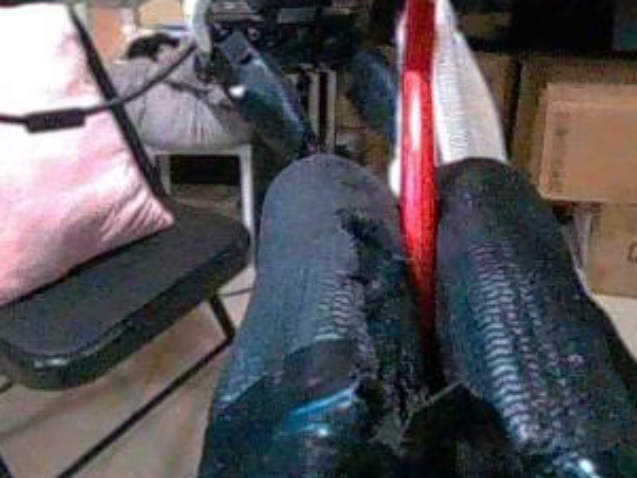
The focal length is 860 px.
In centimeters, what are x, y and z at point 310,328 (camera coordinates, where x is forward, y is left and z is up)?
(6.6, 0.1, -0.7)

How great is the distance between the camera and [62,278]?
1018 millimetres

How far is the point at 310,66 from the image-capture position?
1.271 ft

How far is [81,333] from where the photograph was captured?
0.946m

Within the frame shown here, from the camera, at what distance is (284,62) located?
0.382 metres

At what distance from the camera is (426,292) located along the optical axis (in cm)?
7.6

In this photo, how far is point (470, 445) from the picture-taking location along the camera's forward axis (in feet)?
0.212

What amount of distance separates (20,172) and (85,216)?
8.9cm

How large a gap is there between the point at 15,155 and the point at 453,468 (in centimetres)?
97.6

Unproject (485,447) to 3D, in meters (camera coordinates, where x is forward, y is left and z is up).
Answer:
(0.064, -0.012, -0.015)

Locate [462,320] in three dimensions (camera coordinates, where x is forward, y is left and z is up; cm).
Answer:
(6.9, -1.2, -0.6)

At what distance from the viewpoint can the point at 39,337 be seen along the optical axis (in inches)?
37.23

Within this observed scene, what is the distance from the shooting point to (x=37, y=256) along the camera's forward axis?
38.92 inches

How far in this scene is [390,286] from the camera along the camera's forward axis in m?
0.072

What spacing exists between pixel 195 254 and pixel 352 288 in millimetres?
990
